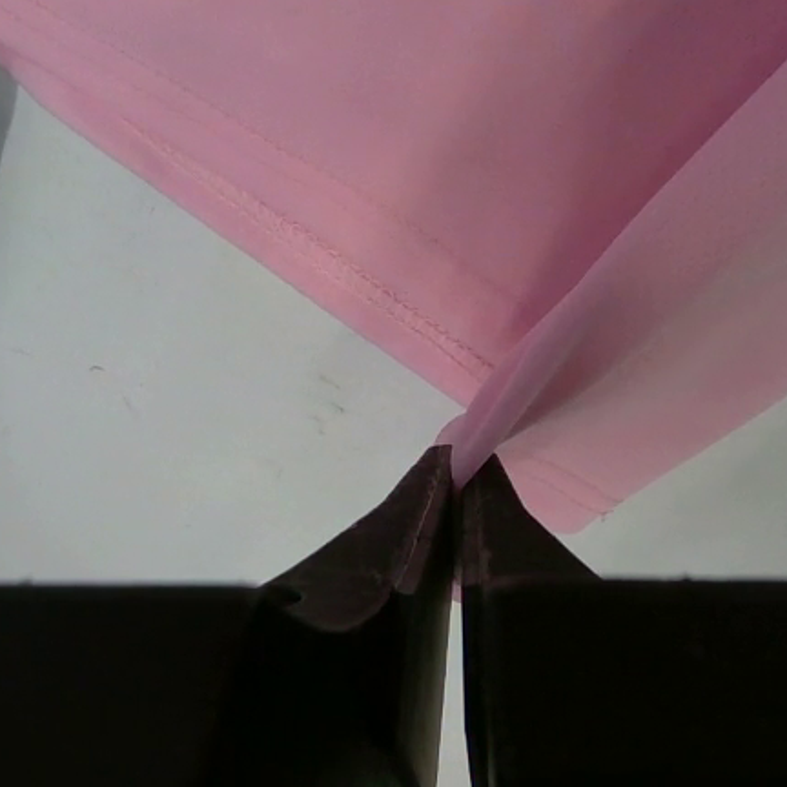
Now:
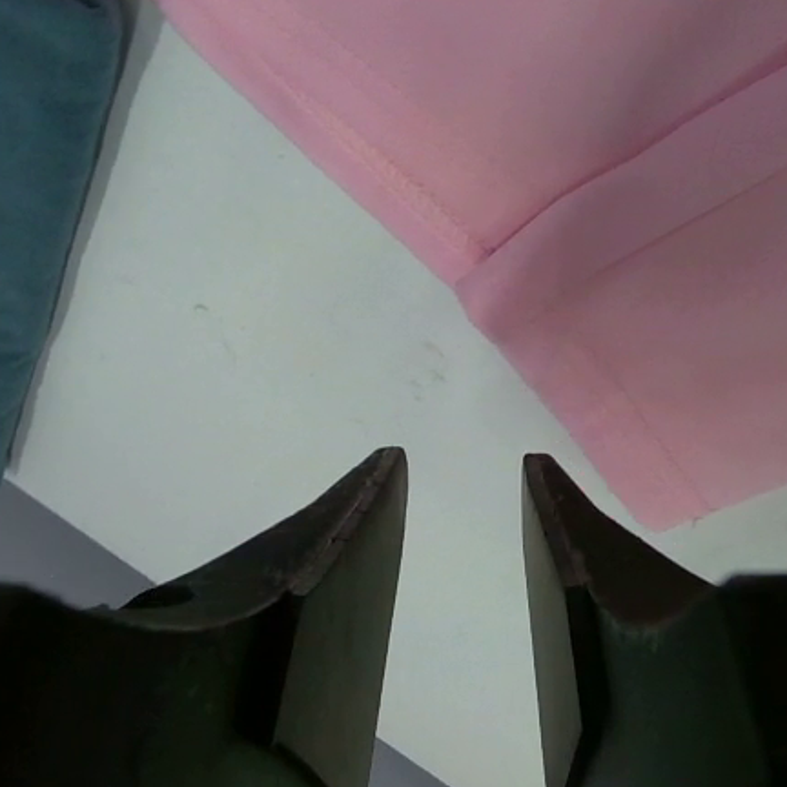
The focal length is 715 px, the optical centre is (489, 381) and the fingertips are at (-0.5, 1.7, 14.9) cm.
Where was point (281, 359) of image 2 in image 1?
[183, 409]
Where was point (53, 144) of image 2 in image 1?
out of view
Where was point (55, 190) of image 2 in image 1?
out of view
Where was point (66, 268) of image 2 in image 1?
out of view
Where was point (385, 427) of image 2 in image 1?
[294, 462]
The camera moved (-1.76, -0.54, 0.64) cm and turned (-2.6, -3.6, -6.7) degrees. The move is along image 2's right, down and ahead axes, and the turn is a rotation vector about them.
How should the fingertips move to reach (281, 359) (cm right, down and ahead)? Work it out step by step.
Same point in image 1: (183, 409)
Lens distortion: small
Corrected for the turn = (183, 409) rotated by (2.6, 3.6, 6.7) degrees = (235, 344)
Shift in x = 235 - 281 = -46 px
Pixels from centre = 235 - 489 = -254 px
Depth = (focal length * move right - pixels from centre * move ahead) / shift = (715 * (-1.76) - (-254) * 0.64) / (-46) = (-1258.4 - (-162.56)) / (-46) = -1095.84 / (-46) = 23.8 cm
Right of the camera = (x - centre x) * depth / focal length = (281 - 489) * 23.8 / 715 = -6.9 cm
Down from the camera = (y - centre y) * depth / focal length = (359 - 381) * 23.8 / 715 = -0.7 cm
From the fingertips = (right, down, depth) - fingertips = (-6.9, -0.7, 23.8) - (-0.5, 1.7, 14.9) = (-6.4, -2.4, 8.9) cm
If I closed now, would that point be between the fingertips? no
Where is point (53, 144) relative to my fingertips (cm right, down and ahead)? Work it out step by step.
Same point in image 1: out of view, so can't triangulate
Depth by eye ≈ 18.4 cm
Right of the camera ≈ -11.4 cm
Down from the camera ≈ -6.2 cm
From the fingertips = (right, down, depth) - fingertips = (-11.4, -6.2, 18.4) - (-0.5, 1.7, 14.9) = (-10.9, -7.9, 3.5) cm
If I closed now, would that point be between the fingertips? no
